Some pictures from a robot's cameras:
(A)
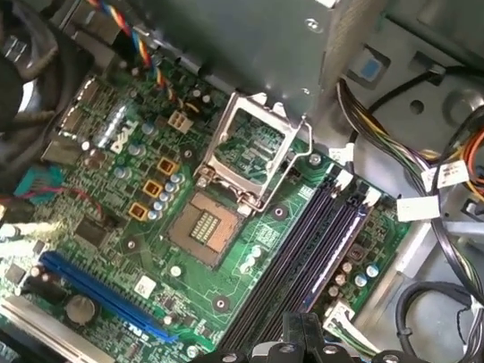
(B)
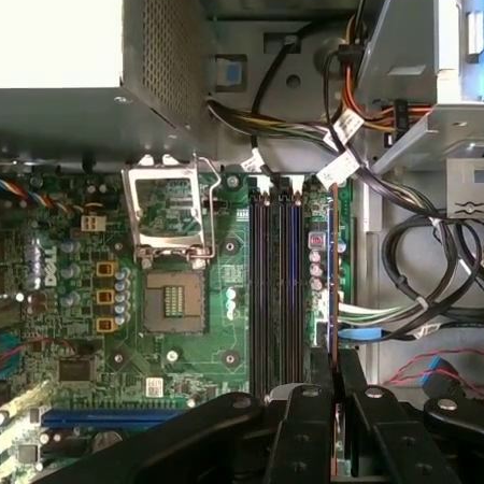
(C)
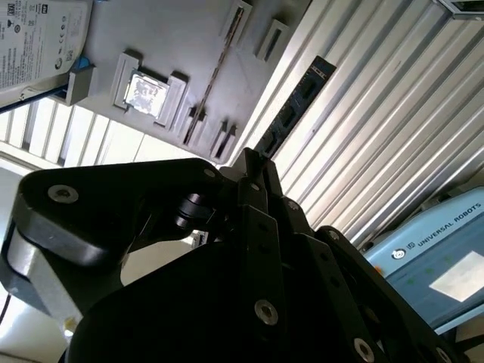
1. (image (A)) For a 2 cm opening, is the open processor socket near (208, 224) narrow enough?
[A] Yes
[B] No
B
